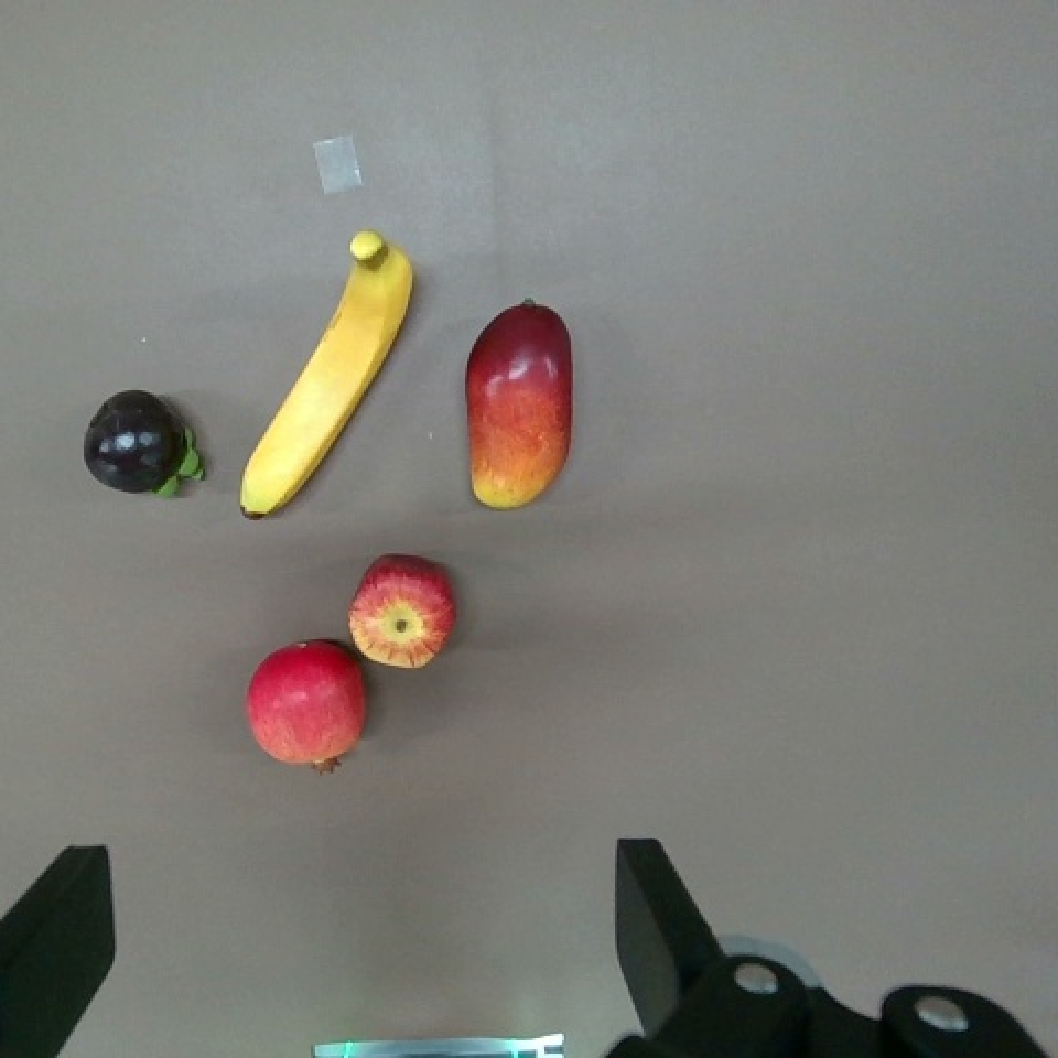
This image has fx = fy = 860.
1. To get to the apple @ (404, 600), does the dark-red-and-yellow mango-like fruit @ (521, 353) need to travel up or down in the frame?
1) up
2) down
2
2. Is the dark-red-and-yellow mango-like fruit @ (521, 353) narrow enough for gripper fingers that max out at 3 centimetres?
1) No
2) Yes
1
3. Is the apple @ (404, 600) wider than a width of 20 centimetres?
1) Yes
2) No
2
4. For the apple @ (404, 600) to reach the banana @ (369, 314), which vertical direction in the image does it need to move?
1) down
2) up
2
